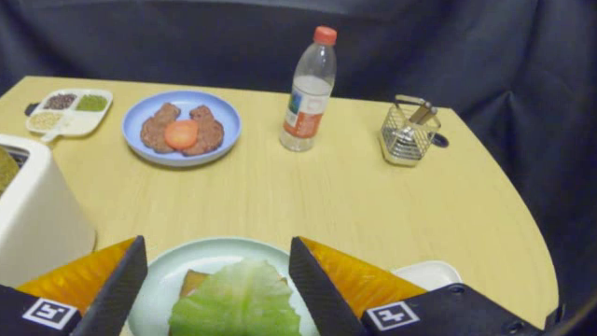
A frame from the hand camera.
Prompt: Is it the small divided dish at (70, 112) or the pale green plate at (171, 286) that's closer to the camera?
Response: The pale green plate.

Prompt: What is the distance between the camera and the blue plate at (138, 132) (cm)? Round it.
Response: 45 cm.

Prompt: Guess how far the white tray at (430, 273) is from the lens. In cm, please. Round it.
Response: 37 cm.

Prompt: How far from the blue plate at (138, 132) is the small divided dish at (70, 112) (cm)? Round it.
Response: 16 cm.

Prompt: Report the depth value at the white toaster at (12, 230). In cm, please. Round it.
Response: 14 cm.

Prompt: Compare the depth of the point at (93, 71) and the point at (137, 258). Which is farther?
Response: The point at (93, 71).

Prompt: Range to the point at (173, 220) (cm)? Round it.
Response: 36 cm.

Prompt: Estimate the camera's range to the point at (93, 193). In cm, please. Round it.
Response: 35 cm.

